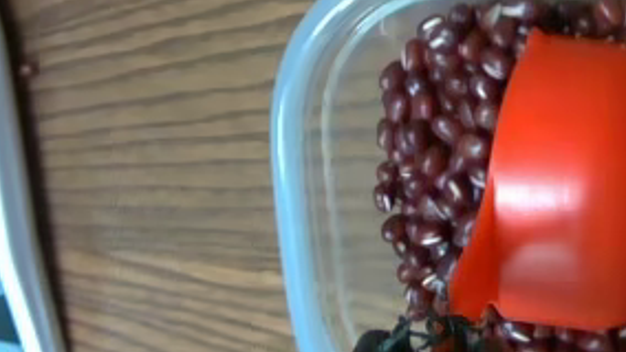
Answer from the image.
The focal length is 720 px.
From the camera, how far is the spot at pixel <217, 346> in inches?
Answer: About 11.6 inches
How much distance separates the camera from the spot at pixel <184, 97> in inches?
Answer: About 10.8 inches
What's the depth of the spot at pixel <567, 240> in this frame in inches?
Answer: About 5.1 inches
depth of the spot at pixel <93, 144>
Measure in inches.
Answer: About 12.2 inches
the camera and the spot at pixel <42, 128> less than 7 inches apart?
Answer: No
